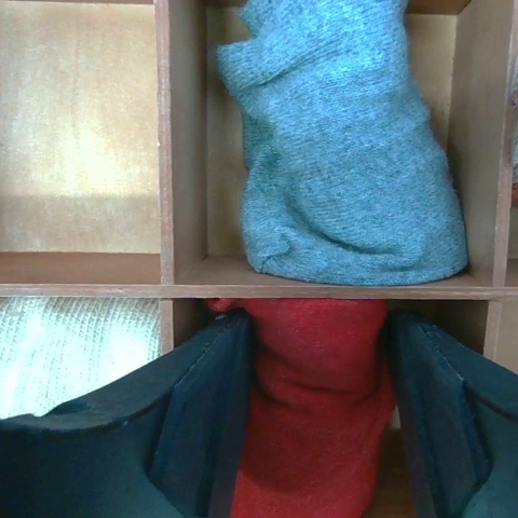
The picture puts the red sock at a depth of 132 millimeters.
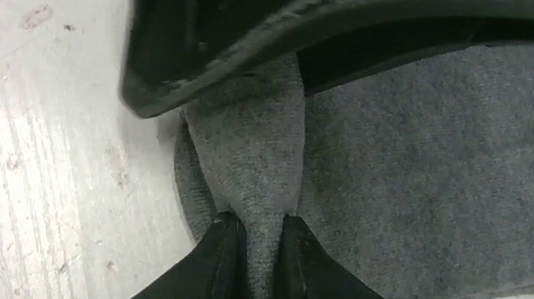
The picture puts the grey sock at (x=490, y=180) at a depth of 171 millimeters.
